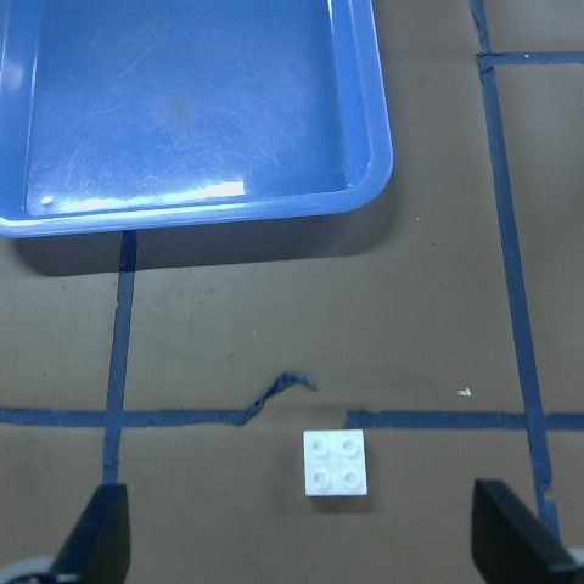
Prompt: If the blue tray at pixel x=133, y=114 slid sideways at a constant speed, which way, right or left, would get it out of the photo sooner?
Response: left

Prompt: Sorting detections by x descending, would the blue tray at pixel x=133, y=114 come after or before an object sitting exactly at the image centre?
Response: after

